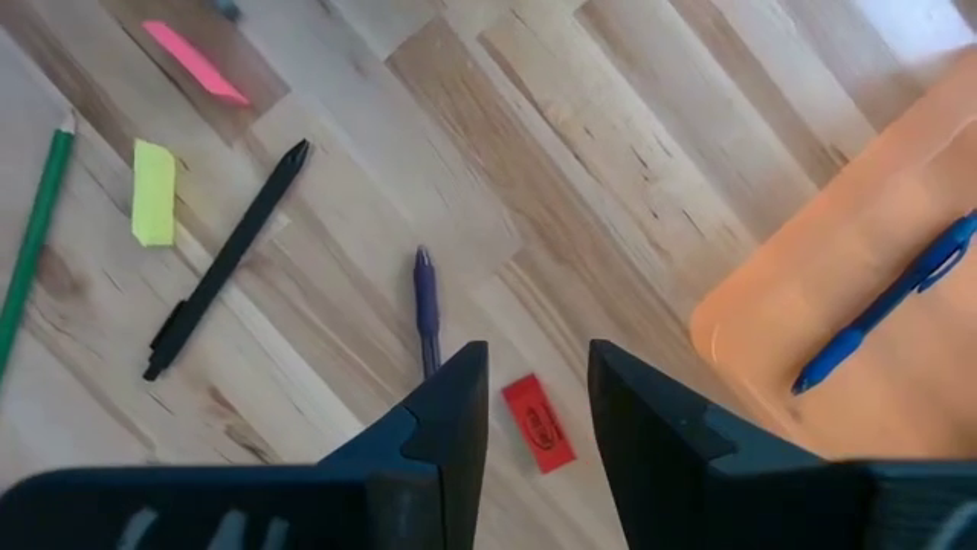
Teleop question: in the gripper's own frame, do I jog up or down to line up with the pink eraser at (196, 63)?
Up

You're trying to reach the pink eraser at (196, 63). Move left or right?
Left

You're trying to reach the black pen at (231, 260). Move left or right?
Left

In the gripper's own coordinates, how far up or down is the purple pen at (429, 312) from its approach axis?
2.0 inches down

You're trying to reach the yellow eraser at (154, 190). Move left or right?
Left

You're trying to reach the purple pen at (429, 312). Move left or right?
Left

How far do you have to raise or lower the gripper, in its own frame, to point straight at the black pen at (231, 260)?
1.0 inches down

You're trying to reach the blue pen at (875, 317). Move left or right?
Right

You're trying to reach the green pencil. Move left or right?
Left

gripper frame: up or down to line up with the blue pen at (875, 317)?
Down

